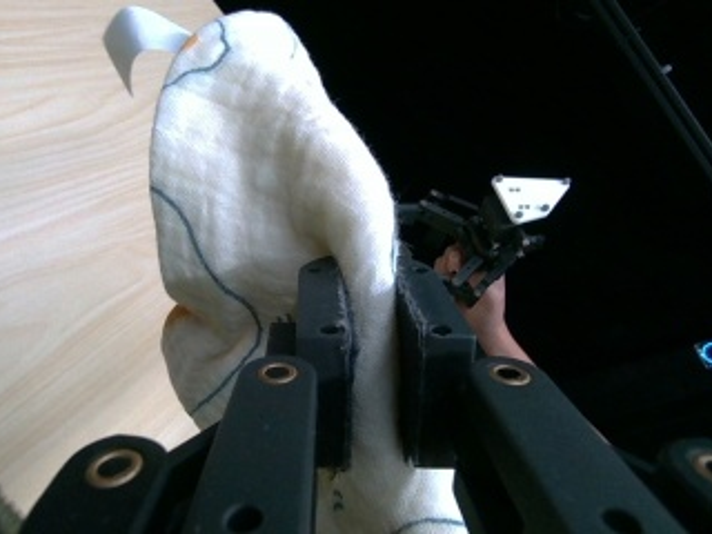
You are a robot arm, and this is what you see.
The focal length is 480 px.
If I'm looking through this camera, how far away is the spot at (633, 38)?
931 millimeters
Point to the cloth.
(261, 210)
